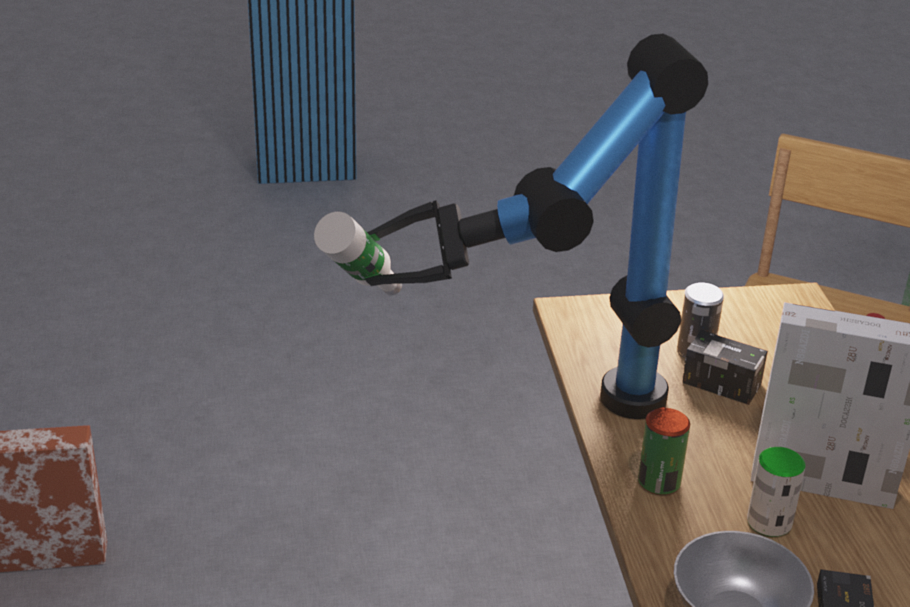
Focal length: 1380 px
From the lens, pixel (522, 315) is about 4.17 metres away.
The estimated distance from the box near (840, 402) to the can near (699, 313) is 0.38 metres.
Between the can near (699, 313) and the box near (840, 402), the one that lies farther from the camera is the can.
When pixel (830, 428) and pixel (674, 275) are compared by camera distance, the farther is pixel (674, 275).
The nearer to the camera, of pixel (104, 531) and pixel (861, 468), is pixel (861, 468).
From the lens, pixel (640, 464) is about 2.09 metres away.
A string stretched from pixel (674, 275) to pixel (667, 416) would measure 2.38 metres.
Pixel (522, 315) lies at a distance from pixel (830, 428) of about 2.17 metres.
